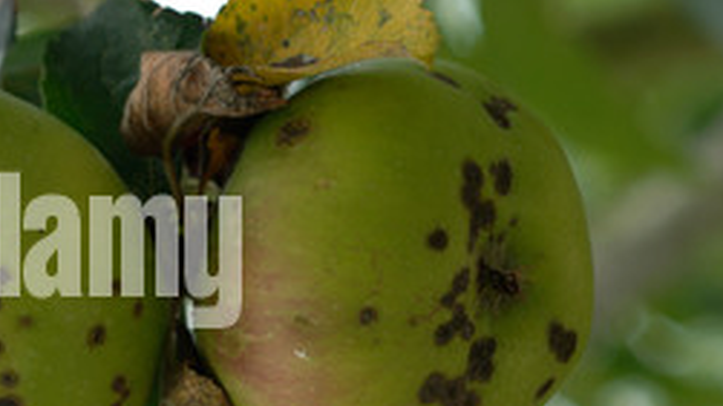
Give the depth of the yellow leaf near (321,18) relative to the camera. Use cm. 33.5
